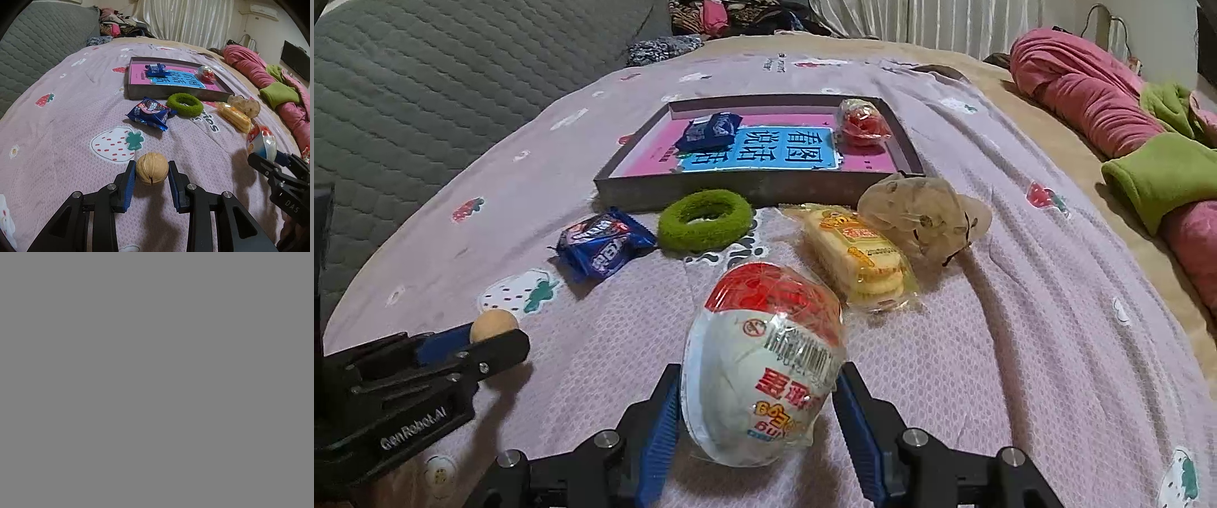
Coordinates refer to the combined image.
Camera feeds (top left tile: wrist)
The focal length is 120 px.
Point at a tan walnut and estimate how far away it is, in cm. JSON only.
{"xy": [151, 168], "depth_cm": 10.2}
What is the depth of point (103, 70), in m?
0.339
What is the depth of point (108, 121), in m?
0.188
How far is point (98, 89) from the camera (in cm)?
25.6
